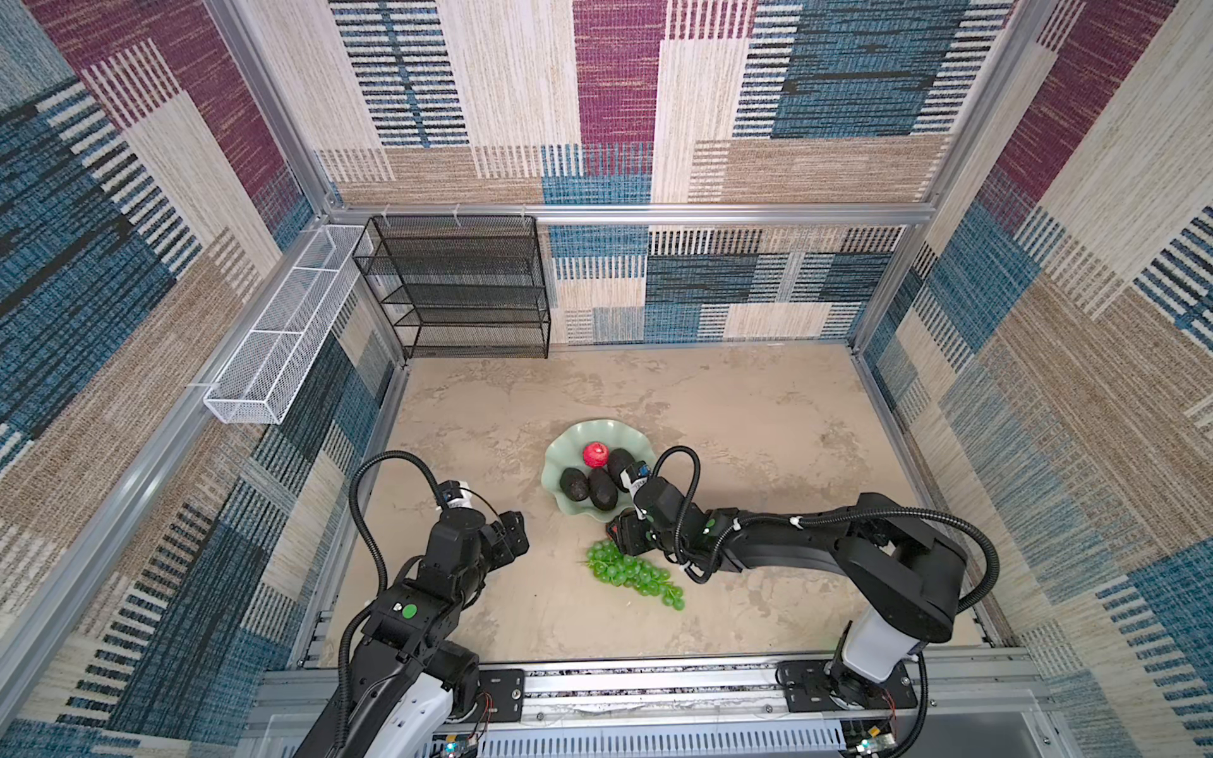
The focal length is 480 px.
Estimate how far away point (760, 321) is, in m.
1.229
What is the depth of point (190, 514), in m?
0.647
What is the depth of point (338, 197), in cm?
94.2
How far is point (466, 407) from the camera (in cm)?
113.9
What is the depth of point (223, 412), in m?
0.669
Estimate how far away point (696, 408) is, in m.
1.117
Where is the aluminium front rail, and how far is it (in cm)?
(719, 709), 73.9 cm
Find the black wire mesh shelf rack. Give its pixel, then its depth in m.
(450, 286), 1.127 m
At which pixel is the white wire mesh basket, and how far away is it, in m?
(257, 384), 0.714 m
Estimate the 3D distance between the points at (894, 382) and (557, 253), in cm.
84.5
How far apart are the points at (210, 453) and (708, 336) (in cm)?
104.1
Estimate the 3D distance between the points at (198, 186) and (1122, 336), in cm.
125.4
